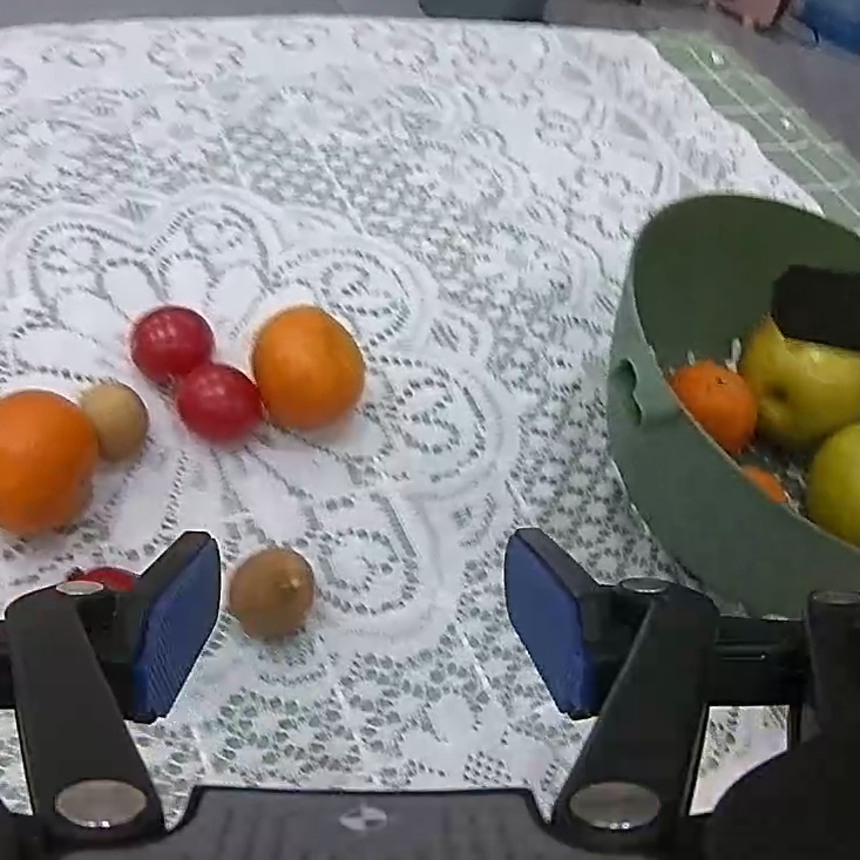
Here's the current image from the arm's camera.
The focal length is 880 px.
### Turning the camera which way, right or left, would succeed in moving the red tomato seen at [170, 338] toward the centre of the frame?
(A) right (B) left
(B) left

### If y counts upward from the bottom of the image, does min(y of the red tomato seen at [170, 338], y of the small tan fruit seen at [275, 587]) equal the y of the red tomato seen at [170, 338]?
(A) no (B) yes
(A) no

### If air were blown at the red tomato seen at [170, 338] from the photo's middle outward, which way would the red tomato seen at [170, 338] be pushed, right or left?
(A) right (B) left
(B) left

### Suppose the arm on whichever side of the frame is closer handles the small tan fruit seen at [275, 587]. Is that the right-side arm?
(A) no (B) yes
(A) no

